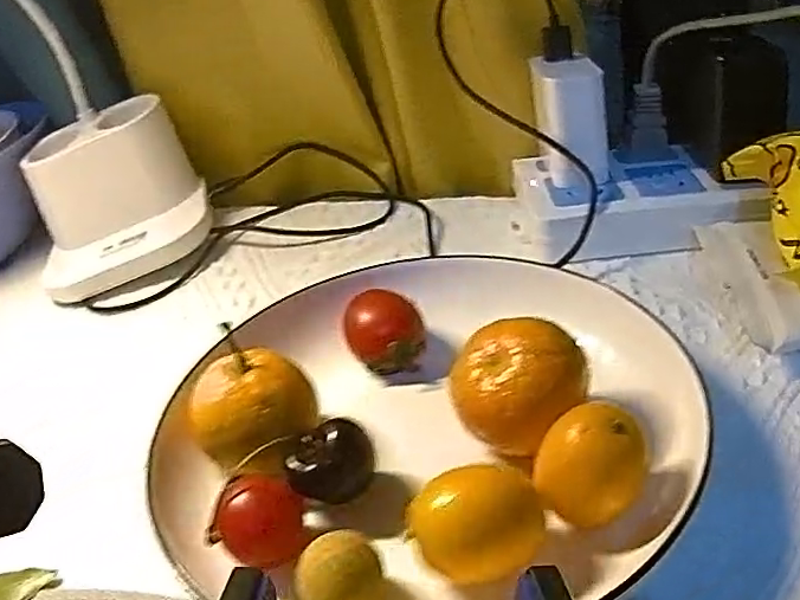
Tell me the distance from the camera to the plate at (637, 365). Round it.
About 24 centimetres
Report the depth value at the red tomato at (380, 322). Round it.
About 27 centimetres
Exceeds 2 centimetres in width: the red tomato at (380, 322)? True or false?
True
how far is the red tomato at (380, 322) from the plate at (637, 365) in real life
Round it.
About 9 centimetres
